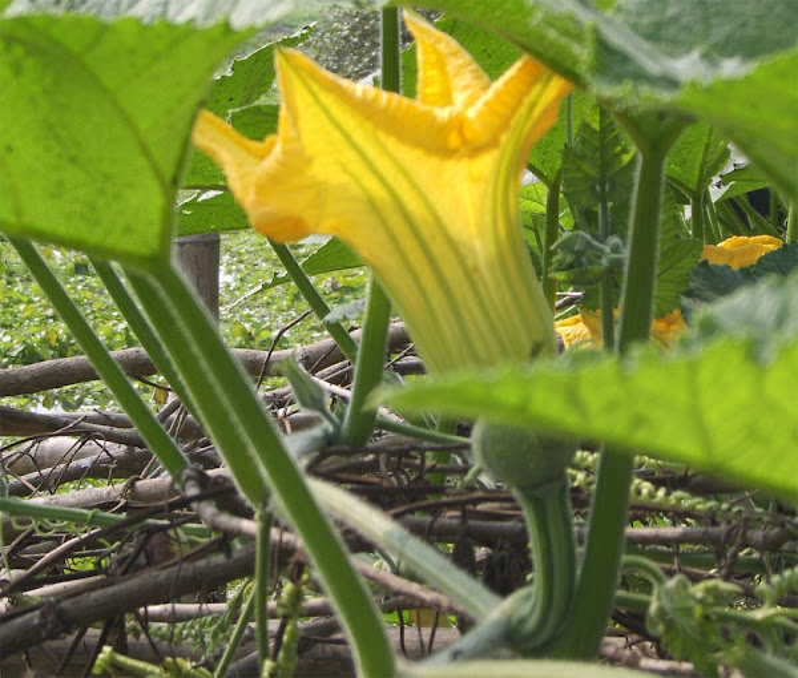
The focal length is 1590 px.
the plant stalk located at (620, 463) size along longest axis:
17.6 cm
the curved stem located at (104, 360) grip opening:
0.8 cm
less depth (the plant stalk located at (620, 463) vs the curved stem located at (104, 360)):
the plant stalk
